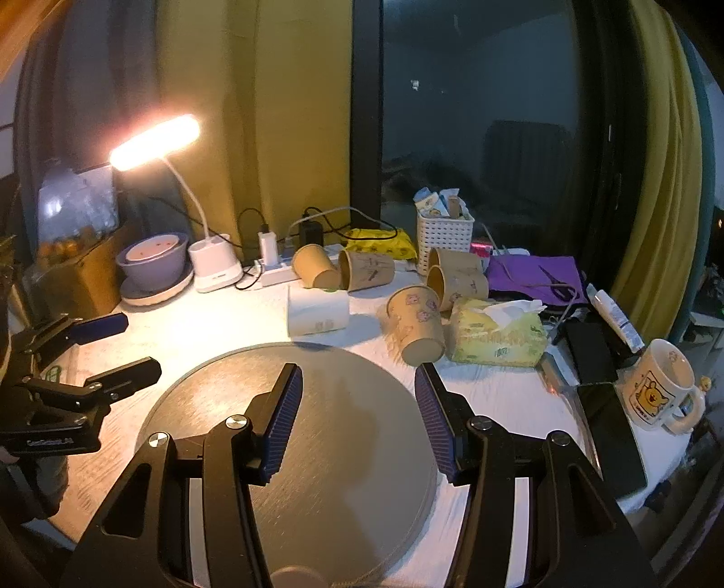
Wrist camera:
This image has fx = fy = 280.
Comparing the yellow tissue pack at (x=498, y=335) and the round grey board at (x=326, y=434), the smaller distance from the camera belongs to the round grey board.
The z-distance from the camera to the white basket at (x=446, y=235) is 47.6 cm.
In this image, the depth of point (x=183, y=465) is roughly 6.1 cm.
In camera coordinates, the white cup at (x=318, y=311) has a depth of 35.3 cm.
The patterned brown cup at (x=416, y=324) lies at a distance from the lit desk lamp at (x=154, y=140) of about 44.1 cm.
